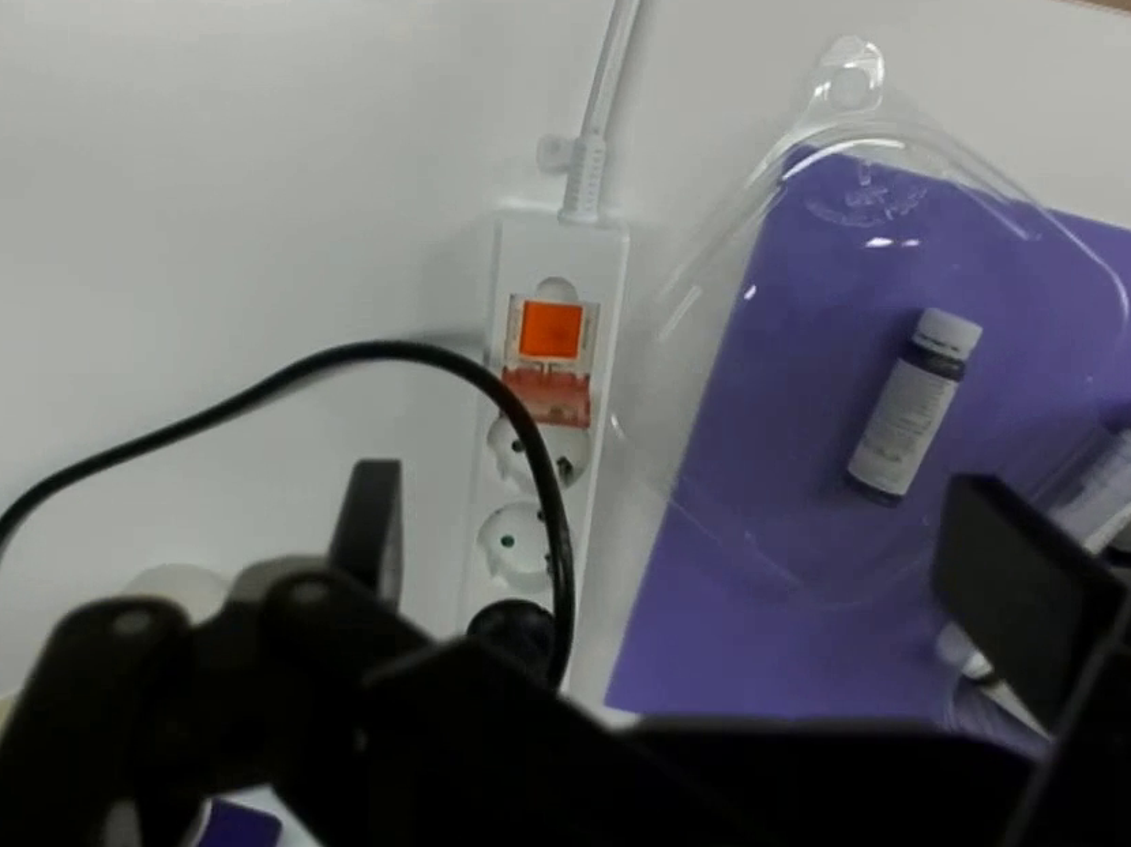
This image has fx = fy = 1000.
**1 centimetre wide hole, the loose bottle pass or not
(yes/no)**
no

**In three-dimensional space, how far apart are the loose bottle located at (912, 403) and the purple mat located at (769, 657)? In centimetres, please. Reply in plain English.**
Going straight from the loose bottle to the purple mat covers 13.7 centimetres.

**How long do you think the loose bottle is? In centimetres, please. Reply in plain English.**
Based on the photo, the length of the loose bottle is estimated at 7.6 centimetres.

